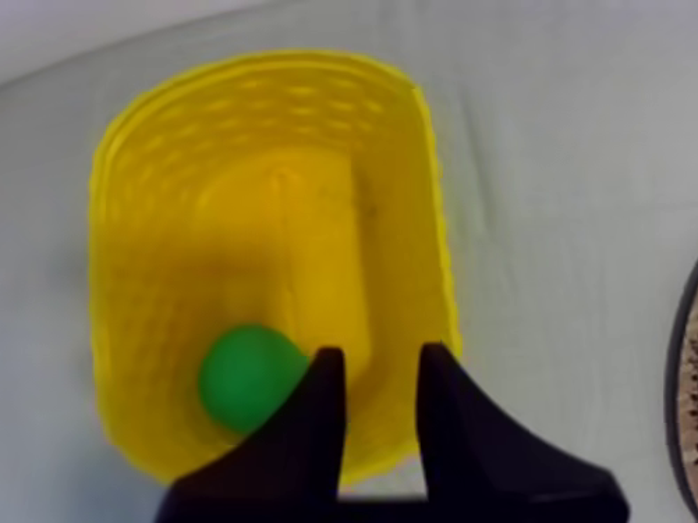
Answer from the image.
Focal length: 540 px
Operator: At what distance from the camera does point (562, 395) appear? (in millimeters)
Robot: 345
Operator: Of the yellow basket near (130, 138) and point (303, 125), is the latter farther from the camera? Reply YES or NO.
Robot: YES
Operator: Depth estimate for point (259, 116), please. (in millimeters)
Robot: 327
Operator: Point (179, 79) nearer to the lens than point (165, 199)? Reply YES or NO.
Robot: YES
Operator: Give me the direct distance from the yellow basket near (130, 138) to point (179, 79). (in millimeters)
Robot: 43
